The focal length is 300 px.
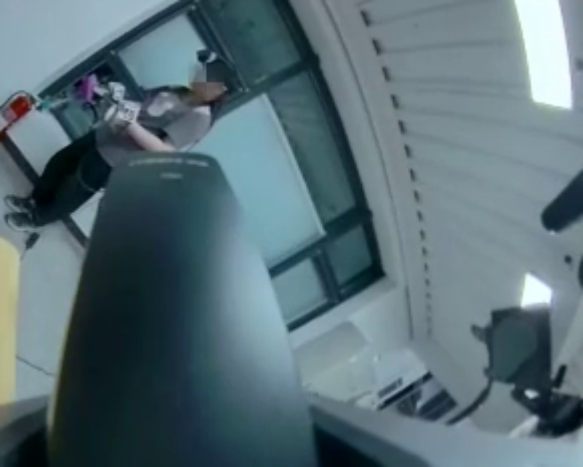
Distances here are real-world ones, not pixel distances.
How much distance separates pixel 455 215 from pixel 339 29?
1717 mm

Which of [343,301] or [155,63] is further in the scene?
[343,301]

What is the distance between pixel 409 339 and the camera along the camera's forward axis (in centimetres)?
413.1

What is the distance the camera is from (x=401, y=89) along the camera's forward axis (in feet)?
7.755

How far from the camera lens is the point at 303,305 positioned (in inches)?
138.84

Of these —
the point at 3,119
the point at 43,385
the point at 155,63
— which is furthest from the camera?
the point at 155,63

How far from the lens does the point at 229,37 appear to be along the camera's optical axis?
219.8 centimetres

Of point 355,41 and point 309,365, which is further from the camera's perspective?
point 309,365

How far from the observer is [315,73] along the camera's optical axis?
8.497ft

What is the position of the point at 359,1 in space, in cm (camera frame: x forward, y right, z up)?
(208.3, 61.9, 170.0)

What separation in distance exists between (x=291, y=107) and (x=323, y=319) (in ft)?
7.435

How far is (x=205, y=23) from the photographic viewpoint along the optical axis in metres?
2.070

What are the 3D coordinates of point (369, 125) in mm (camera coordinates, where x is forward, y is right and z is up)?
(2584, 670, 883)

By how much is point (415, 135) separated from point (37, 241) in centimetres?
292.0

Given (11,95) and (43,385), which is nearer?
(43,385)

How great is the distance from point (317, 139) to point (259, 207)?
2.715 ft

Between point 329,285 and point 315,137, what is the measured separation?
161.2 cm

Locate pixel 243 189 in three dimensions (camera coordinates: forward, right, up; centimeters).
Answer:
(267.7, -41.1, 39.4)

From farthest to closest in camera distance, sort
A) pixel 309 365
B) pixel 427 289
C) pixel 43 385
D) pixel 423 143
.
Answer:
pixel 427 289 > pixel 309 365 > pixel 423 143 > pixel 43 385

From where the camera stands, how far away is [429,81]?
2.083m

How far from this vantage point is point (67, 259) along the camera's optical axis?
5.407ft

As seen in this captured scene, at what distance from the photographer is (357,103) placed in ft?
8.214

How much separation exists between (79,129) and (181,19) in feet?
3.881
